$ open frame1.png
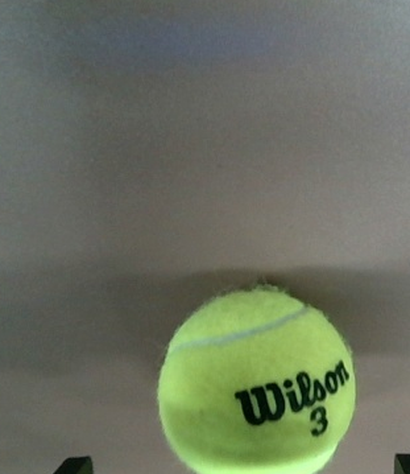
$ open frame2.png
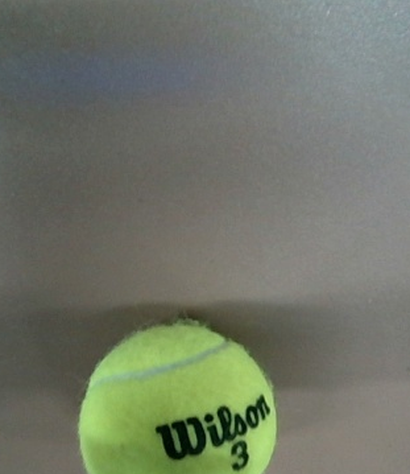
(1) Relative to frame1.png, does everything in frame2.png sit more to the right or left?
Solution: left
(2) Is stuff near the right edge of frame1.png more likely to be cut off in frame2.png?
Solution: no
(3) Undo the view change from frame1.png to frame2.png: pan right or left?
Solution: left
